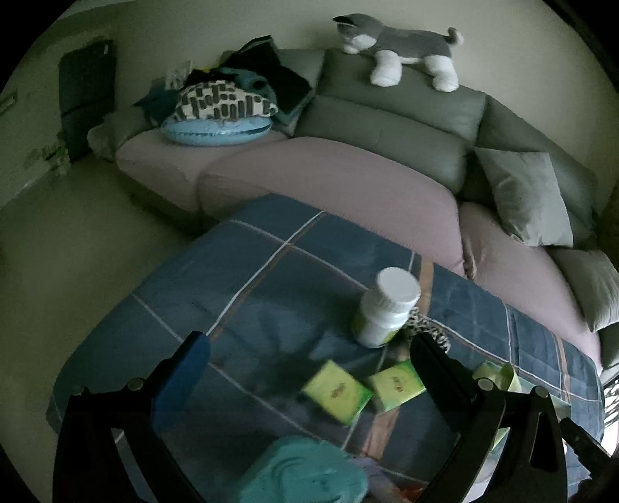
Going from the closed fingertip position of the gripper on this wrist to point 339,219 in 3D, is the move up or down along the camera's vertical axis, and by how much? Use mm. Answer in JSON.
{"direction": "up", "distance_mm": 129}

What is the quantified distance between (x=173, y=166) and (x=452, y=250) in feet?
2.940

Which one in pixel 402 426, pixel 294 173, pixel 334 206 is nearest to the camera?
pixel 402 426

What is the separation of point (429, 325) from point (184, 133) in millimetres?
885

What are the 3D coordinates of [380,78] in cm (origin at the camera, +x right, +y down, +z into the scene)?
(29.5, -76.5, 71.1)

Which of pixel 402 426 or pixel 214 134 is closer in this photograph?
pixel 402 426

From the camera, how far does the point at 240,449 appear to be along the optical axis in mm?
176

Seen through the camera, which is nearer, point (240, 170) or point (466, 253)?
point (466, 253)

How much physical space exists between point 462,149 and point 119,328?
1145 mm

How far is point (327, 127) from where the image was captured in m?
0.902

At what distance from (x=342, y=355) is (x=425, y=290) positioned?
184 mm

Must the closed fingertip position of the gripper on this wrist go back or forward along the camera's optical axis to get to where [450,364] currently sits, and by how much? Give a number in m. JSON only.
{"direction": "back", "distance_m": 0.055}

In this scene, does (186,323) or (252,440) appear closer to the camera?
(252,440)

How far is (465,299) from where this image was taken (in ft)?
1.153

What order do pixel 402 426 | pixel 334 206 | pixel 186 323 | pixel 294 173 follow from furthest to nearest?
pixel 294 173
pixel 334 206
pixel 186 323
pixel 402 426

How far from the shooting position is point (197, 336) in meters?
0.094

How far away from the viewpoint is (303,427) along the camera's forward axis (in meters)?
0.204

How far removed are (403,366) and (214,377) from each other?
21.4 cm

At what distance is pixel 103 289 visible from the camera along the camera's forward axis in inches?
28.03

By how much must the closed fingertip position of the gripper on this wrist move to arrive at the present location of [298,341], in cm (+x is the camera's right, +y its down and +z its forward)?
(-1.1, 5.5, 14.3)

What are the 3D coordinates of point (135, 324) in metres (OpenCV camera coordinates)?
(-0.221, 0.074, 0.241)

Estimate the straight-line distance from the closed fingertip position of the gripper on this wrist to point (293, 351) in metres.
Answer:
0.149

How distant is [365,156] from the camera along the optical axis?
2.606ft

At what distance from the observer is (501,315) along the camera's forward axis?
1.098 feet

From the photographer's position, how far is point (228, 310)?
0.929 ft

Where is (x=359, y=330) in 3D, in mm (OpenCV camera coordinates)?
(61, 77, 274)

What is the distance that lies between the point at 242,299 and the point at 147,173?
852mm
